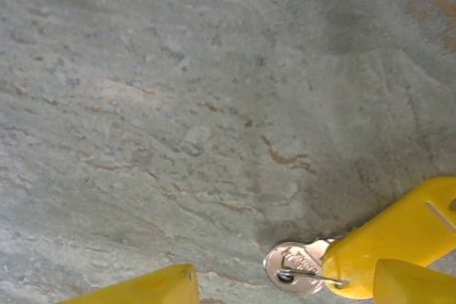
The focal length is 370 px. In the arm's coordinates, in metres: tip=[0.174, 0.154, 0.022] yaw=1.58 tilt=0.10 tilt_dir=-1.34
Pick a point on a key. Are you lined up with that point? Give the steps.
Key: pixel (295, 267)
Going straight down, the gripper lands at: (290, 246)
Offset right in the picture ≈ 0.001 m
Offset up in the picture ≈ -0.008 m
Picture right, in the arm's axes = (cos(yaw), sin(yaw)) = (cos(1.58), sin(1.58)) = (-0.009, 1.000)
Picture up, in the arm's axes = (-sin(yaw), cos(yaw)) = (-1.000, -0.009)
Move = offset right · picture right + offset up · picture up = 0.001 · (-0.009, 1.000) + (-0.008) · (-1.000, -0.009) = (0.008, 0.001) m
Goal = tip + move = (0.174, 0.154) + (0.008, 0.001) = (0.182, 0.155) m
Length of the move = √(0.008² + 0.001²) = 0.008 m
Lined up (within 0.02 m)? 0.008 < 0.02, so yes
